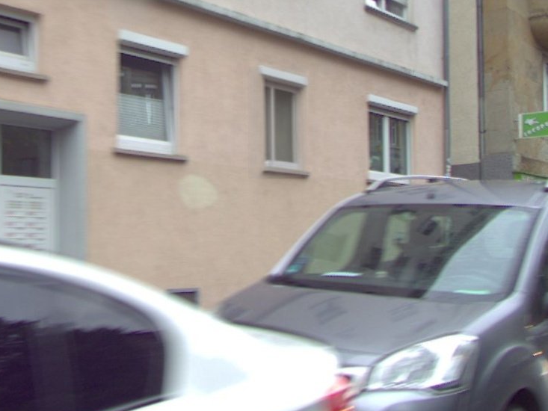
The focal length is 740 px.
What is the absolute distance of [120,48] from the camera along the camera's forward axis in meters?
8.23

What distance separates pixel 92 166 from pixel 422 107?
25.3ft

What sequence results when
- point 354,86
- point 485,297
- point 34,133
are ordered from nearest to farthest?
point 485,297 < point 34,133 < point 354,86

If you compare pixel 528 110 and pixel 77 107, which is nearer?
pixel 77 107

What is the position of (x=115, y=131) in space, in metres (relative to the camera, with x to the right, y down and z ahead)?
(-1.77, -0.80, 8.19)

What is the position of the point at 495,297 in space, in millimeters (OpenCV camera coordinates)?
(1056, 440, 4029)

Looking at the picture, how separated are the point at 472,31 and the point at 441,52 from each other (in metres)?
3.47

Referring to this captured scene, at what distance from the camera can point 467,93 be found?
17.9 meters

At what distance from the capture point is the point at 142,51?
8.67 meters

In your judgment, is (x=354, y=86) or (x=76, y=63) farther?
(x=354, y=86)

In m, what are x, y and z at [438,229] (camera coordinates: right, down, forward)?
(1.16, 0.17, 5.91)

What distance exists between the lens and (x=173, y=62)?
9204mm

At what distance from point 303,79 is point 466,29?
803 cm

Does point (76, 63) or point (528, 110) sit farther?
point (528, 110)

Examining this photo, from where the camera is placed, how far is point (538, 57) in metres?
18.7

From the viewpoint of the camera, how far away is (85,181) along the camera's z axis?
302 inches

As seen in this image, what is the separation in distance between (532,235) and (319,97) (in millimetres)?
7195

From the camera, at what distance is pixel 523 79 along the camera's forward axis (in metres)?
17.8

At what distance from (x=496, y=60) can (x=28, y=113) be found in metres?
12.7

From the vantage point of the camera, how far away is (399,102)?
13313 millimetres

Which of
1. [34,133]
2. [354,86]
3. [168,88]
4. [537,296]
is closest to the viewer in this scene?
[537,296]

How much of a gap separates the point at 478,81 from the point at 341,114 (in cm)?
687

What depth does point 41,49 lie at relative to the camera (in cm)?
739
